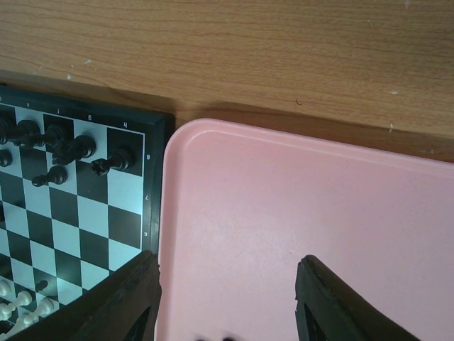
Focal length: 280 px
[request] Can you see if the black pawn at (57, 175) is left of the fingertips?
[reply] yes
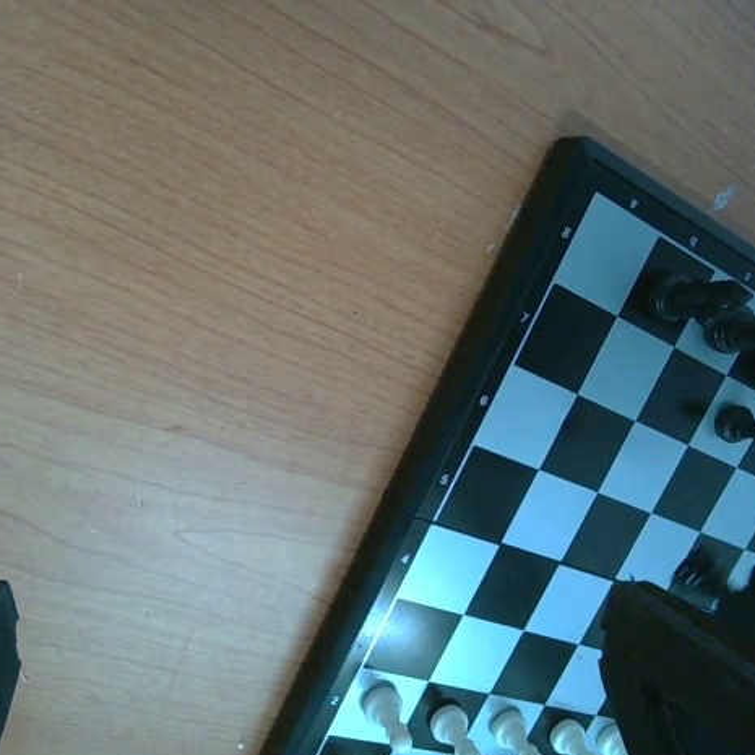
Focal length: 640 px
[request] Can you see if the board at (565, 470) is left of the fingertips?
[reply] no
